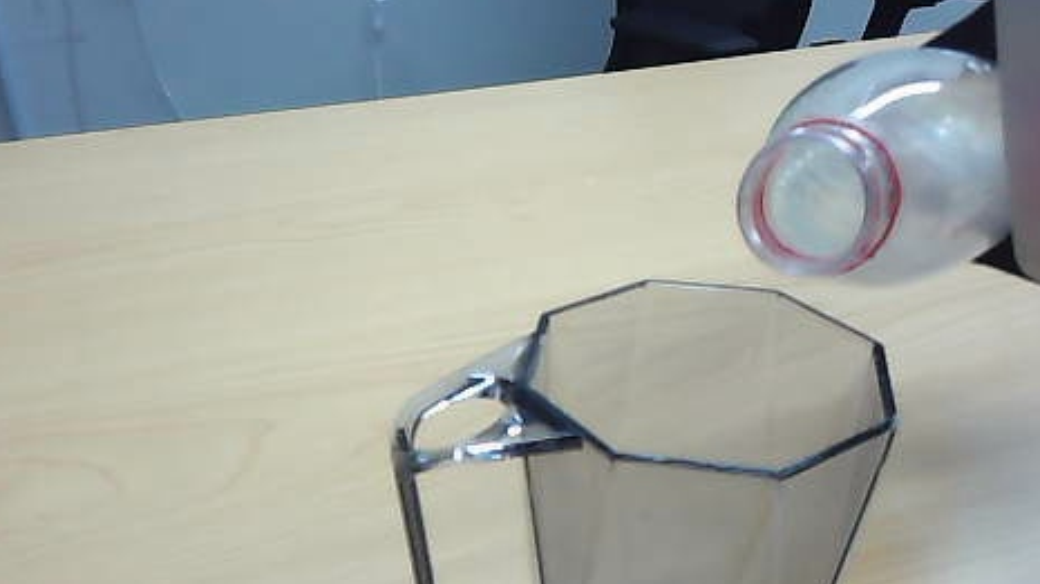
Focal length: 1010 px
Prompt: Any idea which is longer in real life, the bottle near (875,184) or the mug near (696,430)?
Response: The mug

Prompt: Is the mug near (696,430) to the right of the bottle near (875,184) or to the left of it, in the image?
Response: Left

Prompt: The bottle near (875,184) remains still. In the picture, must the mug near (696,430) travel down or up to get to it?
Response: Up

